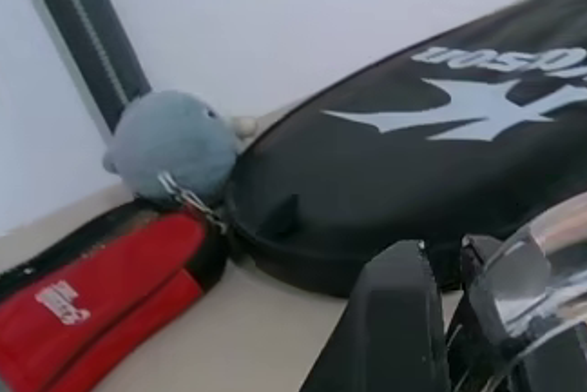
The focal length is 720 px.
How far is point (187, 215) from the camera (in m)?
0.374
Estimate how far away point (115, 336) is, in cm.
31.8
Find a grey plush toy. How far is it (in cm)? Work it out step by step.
Pixel: (173, 147)
Edges: (153, 199), (198, 98)
Span in pixels = √((198 − 153)² + (199 − 98)²) = 111 px
Real span ≈ 6.2 cm
Distance = focal length × real span ÷ span in pixels = 720 × 6.2 ÷ 111 = 40.2 cm
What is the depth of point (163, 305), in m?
0.329
